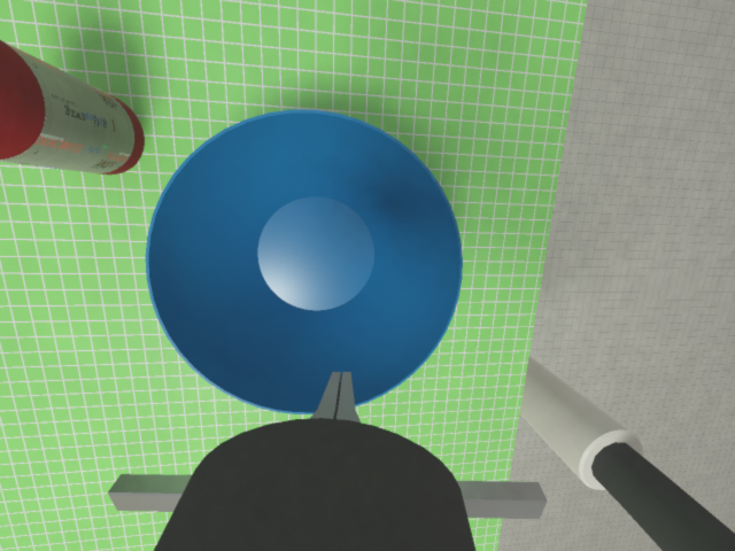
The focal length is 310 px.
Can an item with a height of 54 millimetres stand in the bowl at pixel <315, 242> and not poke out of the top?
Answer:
Yes
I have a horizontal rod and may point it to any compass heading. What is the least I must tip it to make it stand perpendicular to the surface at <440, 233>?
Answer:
Approx. 20°
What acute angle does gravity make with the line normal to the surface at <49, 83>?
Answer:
Approx. 90°
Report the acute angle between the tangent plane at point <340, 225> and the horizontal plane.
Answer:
Approx. 0°
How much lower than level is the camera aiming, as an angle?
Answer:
Approx. 75°
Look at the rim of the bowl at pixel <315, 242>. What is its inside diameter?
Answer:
Approx. 207 millimetres
